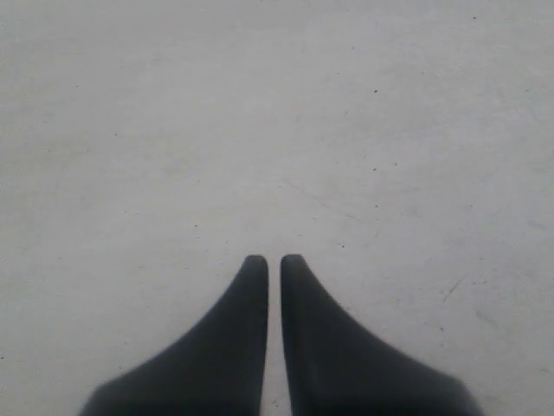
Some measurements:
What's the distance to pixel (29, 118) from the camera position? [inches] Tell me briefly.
The camera sees pixel (29, 118) at a depth of 12.9 inches.
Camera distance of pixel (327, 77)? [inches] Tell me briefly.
From the viewpoint of this photo, pixel (327, 77) is 12.7 inches away.
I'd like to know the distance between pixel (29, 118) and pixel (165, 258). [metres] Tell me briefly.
The vector from pixel (29, 118) to pixel (165, 258) has a length of 0.167 metres.
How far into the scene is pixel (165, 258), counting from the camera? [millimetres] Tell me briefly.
Pixel (165, 258) sits 263 millimetres from the camera.
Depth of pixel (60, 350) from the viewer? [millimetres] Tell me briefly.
Pixel (60, 350) sits 240 millimetres from the camera.
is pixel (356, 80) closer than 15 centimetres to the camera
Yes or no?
No.
